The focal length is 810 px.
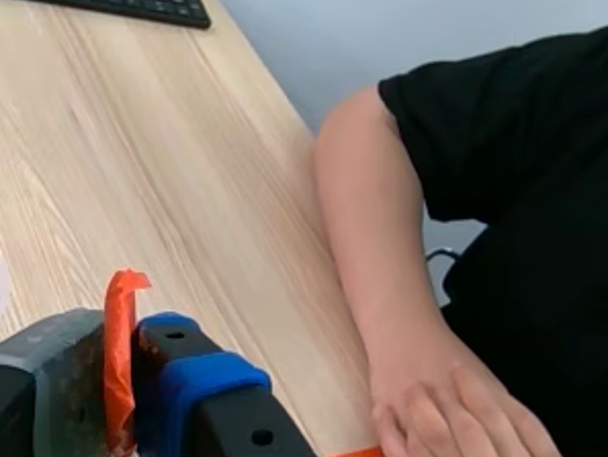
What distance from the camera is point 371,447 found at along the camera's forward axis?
546mm

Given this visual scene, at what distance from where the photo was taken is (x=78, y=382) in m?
0.109

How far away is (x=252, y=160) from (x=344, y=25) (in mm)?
288

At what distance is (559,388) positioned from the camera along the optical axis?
645 mm

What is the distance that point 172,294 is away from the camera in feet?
1.821

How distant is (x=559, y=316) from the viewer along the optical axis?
642mm

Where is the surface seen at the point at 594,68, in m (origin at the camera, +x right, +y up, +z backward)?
(0.213, 0.116, -0.642)

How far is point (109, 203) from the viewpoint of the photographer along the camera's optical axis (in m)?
0.591

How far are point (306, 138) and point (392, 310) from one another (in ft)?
0.828

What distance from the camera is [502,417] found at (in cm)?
50.3

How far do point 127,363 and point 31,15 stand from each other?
671mm

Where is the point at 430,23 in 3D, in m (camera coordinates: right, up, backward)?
(0.133, 0.217, -0.915)

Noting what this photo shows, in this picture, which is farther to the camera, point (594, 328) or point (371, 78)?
point (371, 78)

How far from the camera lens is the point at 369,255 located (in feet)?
2.081

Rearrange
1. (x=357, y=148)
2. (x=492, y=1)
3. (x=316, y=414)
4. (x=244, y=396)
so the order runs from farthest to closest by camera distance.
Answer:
(x=492, y=1)
(x=357, y=148)
(x=316, y=414)
(x=244, y=396)

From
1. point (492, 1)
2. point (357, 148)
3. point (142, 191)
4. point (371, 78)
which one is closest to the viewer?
point (142, 191)

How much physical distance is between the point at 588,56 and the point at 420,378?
0.284 meters

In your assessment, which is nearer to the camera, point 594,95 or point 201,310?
point 201,310

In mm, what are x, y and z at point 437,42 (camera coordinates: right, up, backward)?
(141, 199, -924)

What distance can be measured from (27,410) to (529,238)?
607 mm

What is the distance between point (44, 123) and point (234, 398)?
0.566 metres

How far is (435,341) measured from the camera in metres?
0.574

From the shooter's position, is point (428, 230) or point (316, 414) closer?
point (316, 414)
